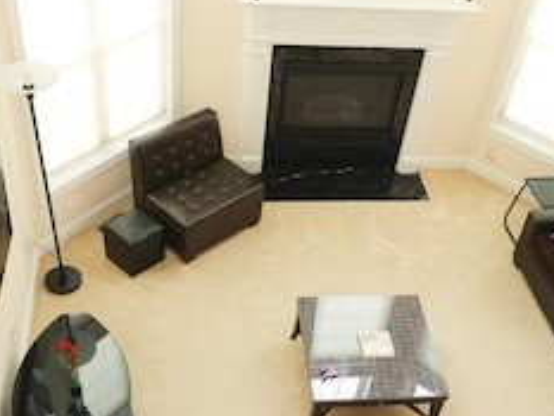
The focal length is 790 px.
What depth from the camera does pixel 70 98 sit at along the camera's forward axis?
5.62 meters

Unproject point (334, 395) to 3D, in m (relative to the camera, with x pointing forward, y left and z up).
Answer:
(4.74, -0.35, -1.16)

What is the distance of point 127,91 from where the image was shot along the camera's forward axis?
6020 millimetres

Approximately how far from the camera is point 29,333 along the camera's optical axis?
17.5 ft

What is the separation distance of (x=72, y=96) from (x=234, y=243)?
1647mm

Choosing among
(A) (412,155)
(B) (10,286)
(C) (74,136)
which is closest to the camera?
(B) (10,286)

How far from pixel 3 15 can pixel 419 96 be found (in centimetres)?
341

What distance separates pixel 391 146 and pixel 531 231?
1599 millimetres

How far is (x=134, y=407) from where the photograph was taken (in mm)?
4967

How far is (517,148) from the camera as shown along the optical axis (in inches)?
272

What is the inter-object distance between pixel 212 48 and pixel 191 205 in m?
1.23

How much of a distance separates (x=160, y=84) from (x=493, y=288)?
306cm

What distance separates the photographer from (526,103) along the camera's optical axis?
268 inches

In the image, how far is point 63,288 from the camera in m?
5.68

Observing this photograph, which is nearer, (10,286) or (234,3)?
(10,286)

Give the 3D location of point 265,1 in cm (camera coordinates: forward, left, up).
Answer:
(591, 8, 149)

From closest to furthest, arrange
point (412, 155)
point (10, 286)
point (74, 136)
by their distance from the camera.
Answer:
point (10, 286) → point (74, 136) → point (412, 155)

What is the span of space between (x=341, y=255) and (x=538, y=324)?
161cm

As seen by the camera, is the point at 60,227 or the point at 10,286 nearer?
the point at 10,286

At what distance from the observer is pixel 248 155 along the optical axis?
270 inches

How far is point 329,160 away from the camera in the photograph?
7044 millimetres

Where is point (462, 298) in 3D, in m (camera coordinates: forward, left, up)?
(6.01, -1.44, -0.71)
